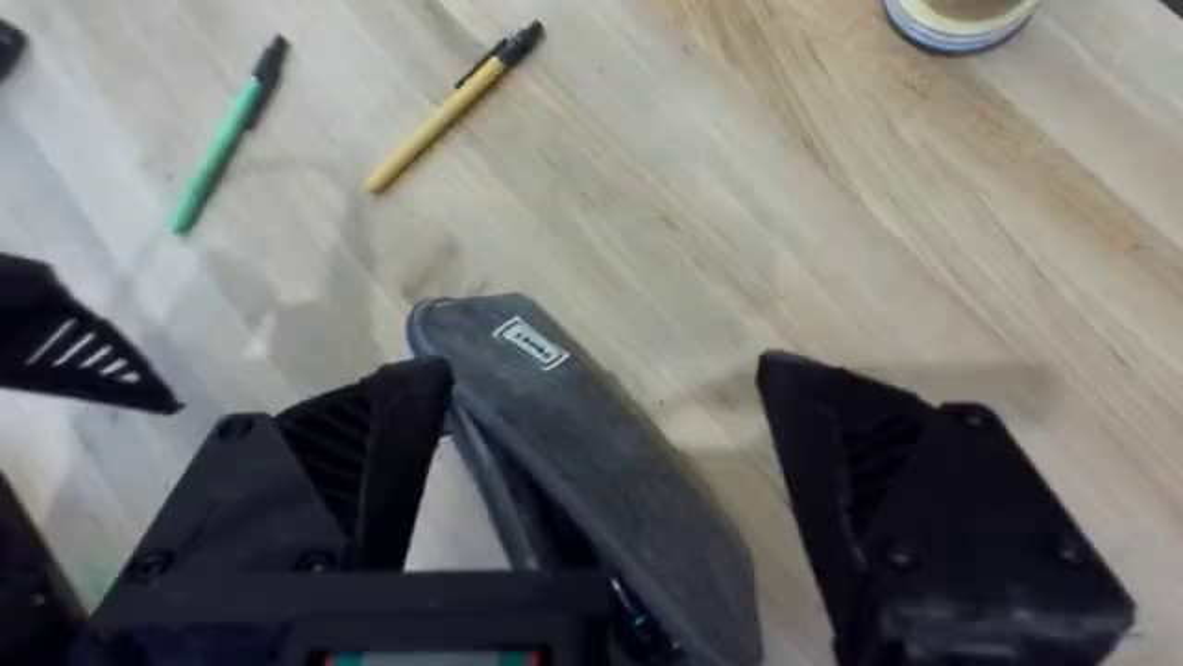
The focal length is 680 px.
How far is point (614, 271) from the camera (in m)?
0.39
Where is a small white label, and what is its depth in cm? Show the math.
Location: (514, 332)
Edge pixels: (502, 323), (559, 365)
Apparent size = √((559 - 502)² + (365 - 323)²) = 71 px
True size ≈ 3.8 cm
Depth = focal length × true size / apparent size = 680 × 3.8 / 71 = 36.4 cm
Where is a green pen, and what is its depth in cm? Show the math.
Location: (244, 113)
Edge pixels: (176, 231), (285, 43)
Apparent size = √((285 - 176)² + (231 - 43)²) = 217 px
True size ≈ 14.4 cm
Depth = focal length × true size / apparent size = 680 × 14.4 / 217 = 45.1 cm
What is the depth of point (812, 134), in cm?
37.5
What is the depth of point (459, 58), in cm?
42.3
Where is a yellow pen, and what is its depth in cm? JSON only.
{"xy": [511, 49], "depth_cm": 40.7}
